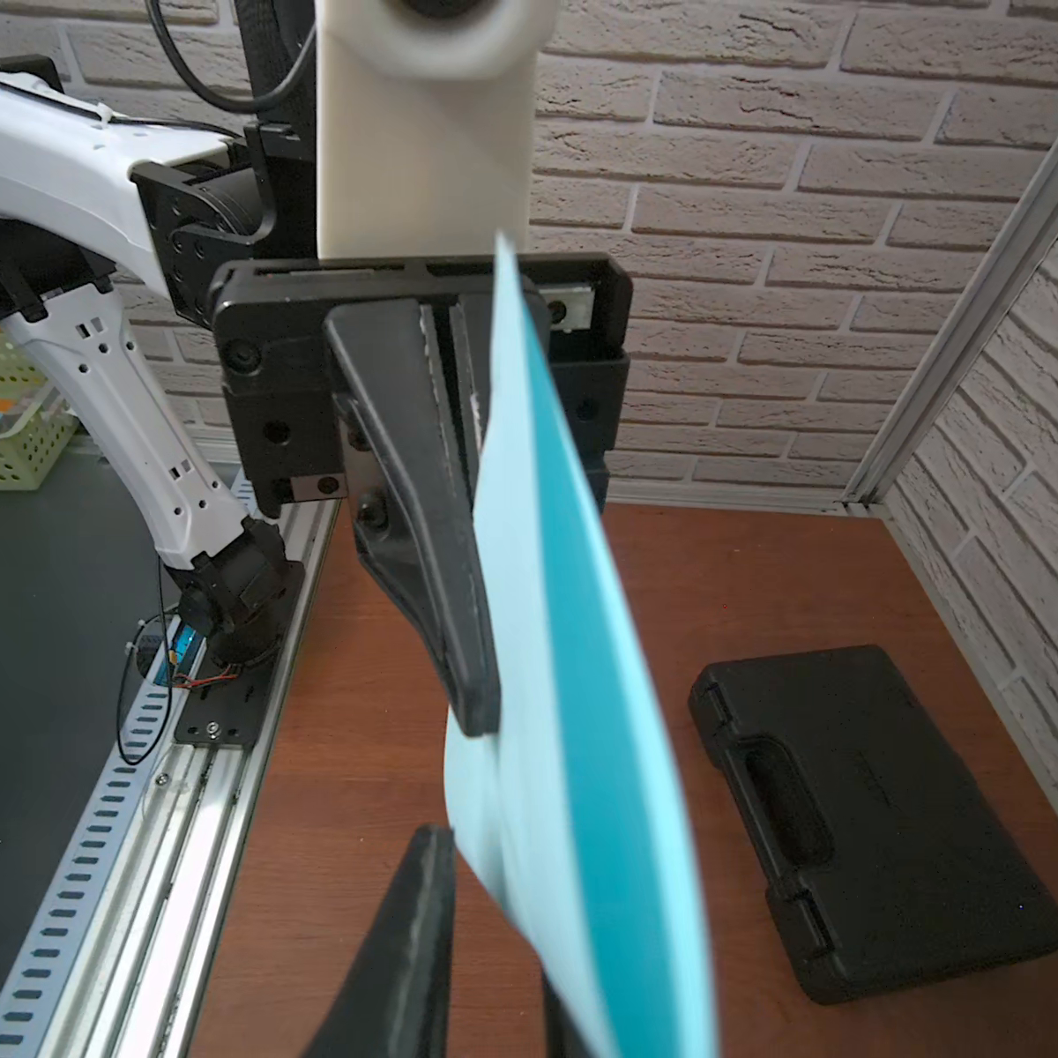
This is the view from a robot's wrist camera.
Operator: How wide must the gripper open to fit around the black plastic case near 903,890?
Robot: 18.8 cm.
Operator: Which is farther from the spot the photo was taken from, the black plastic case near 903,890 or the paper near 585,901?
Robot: The black plastic case.
